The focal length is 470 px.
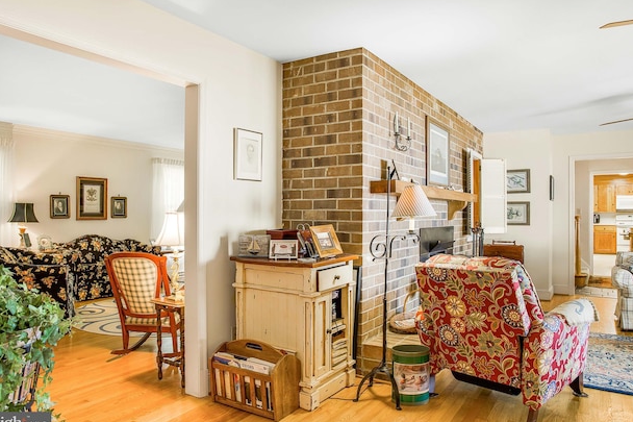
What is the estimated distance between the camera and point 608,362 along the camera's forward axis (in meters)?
3.82

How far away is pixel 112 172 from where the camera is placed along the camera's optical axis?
7824mm

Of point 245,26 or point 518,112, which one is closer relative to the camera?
point 245,26

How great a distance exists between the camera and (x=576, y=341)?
282 cm

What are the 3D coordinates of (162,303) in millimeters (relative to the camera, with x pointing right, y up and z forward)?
(-1115, -673, 3397)

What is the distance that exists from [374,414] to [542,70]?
312 cm

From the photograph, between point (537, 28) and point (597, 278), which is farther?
point (597, 278)

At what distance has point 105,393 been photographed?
10.3 feet

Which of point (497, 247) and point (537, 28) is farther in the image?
point (497, 247)

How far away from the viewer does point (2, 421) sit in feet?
5.01

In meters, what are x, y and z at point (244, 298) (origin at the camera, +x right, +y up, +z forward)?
(-0.49, -0.59, 3.17)

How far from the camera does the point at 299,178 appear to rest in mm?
3709

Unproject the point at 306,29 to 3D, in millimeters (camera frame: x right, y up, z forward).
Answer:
(-66, 1196, 3107)

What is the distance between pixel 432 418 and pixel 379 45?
2.51 metres

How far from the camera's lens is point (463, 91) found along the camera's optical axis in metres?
4.65

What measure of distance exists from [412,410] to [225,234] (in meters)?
1.66

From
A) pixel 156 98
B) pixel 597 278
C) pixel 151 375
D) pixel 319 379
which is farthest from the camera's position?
pixel 597 278

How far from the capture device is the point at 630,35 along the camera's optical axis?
3261mm

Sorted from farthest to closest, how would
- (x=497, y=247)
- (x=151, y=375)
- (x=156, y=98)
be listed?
(x=497, y=247) > (x=156, y=98) > (x=151, y=375)

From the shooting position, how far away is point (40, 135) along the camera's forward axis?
22.6 feet

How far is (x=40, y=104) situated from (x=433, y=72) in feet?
14.4

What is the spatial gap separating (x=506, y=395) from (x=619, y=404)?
671 millimetres

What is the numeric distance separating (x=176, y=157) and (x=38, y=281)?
4.61 metres
